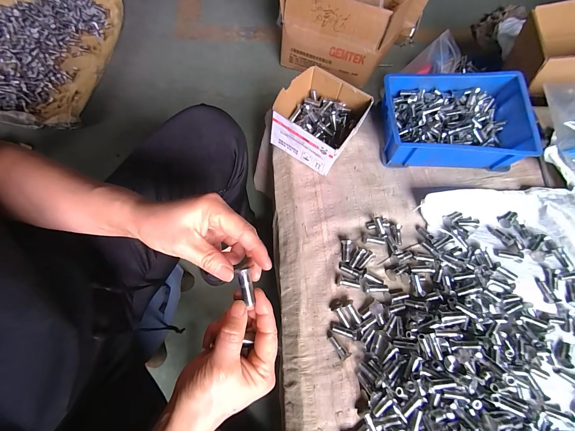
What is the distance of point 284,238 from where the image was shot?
45.3 cm

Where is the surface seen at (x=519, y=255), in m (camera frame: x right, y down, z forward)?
(0.394, 0.068, 0.445)

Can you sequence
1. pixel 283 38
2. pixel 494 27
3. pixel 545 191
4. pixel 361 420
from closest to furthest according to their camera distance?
pixel 361 420
pixel 545 191
pixel 283 38
pixel 494 27

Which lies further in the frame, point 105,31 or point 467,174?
point 105,31

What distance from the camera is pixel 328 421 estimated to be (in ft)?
1.136

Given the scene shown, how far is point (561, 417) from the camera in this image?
14.33 inches

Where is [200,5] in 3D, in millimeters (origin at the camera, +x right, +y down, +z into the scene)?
(-407, -986, 1230)

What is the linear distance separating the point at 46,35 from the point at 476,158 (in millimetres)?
1518

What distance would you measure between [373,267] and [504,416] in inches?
9.66

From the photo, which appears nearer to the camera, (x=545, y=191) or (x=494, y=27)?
(x=545, y=191)

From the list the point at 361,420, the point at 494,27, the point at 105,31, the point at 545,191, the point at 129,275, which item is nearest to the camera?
the point at 361,420

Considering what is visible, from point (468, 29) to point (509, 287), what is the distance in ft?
4.889

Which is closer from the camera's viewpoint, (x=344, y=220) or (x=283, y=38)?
(x=344, y=220)

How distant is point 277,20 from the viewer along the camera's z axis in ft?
3.818

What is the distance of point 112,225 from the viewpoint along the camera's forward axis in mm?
249

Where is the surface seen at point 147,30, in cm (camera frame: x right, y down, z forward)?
(-59.6, -78.7, 111.6)

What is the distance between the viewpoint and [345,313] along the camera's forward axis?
15.86 inches

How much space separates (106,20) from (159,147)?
45.19 inches

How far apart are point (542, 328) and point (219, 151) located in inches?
22.04

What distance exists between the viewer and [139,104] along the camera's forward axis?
0.909 metres

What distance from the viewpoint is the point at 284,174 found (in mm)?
495

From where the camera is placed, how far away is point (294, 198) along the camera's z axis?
46.7 cm

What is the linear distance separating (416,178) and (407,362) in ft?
1.058
